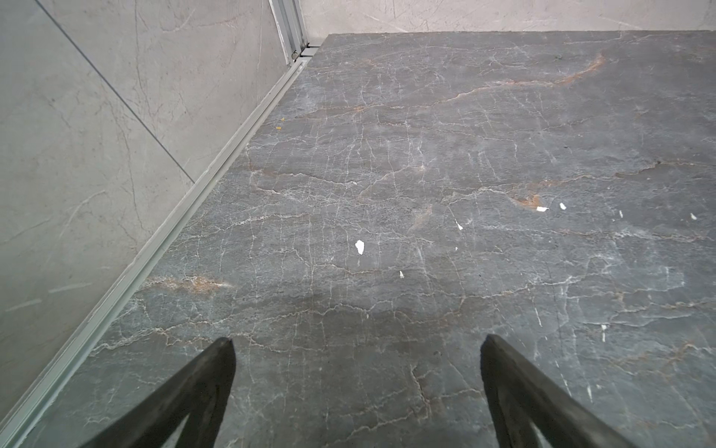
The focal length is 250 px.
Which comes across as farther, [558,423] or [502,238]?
[502,238]

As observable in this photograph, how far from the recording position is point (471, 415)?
0.118m

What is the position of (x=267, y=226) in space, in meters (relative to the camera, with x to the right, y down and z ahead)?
(-0.070, 0.010, 0.196)

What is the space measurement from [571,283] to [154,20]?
1.299ft

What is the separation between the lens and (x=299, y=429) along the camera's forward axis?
123 mm

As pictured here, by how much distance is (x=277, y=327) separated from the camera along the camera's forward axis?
0.496 feet

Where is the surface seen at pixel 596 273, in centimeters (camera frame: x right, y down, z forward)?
(14.0, 3.4, 14.7)

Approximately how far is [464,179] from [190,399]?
197 millimetres

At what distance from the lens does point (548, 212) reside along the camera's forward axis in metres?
0.173

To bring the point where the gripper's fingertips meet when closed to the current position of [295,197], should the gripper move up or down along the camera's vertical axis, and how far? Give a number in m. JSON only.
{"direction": "up", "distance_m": 0.062}

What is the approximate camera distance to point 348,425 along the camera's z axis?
12.1 centimetres

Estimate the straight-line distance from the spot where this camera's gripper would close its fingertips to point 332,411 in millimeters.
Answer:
54

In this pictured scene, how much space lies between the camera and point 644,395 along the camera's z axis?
0.114 metres

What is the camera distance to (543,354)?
0.128 meters

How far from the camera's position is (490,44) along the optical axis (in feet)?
1.031

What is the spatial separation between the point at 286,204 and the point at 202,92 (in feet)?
0.667

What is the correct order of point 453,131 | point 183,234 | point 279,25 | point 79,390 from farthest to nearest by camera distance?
point 279,25 > point 453,131 > point 183,234 > point 79,390

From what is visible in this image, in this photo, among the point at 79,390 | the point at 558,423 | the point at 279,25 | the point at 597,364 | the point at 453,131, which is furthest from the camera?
the point at 279,25

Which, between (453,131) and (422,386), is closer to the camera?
(422,386)

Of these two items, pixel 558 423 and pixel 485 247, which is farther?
pixel 485 247

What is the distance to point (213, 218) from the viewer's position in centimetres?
20.7

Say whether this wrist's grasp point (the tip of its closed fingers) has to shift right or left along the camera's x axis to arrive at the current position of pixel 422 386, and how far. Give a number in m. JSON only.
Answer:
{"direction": "right", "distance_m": 0.033}

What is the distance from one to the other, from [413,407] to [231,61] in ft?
1.302

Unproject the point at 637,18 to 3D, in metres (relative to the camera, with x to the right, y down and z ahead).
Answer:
(0.331, -0.214, 0.295)

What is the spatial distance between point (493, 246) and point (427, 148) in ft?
0.323

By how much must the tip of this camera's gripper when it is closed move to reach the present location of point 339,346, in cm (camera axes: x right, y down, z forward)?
(-1.0, 2.0, 4.7)

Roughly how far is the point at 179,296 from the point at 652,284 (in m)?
0.288
